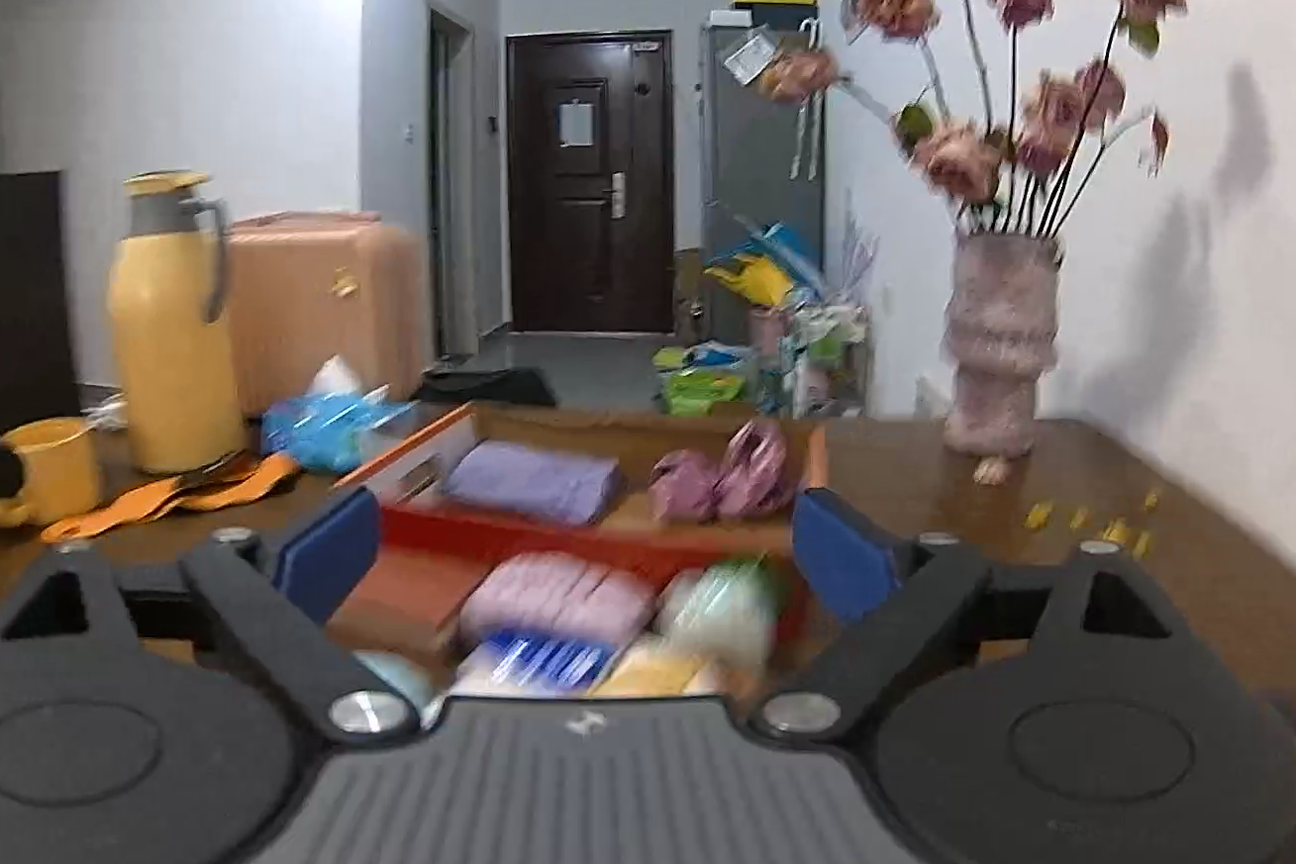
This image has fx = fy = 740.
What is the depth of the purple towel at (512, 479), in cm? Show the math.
Real size ≈ 14.2 cm
Edges: (453, 469), (611, 496)
Size in the image = √((611 − 453)² + (496 − 469)²) = 160 px
Depth = focal length × real size / size in the image = 740 × 14.2 / 160 = 65.7 cm
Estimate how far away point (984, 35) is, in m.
1.172
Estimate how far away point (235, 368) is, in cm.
75.6
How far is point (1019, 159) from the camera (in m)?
0.595
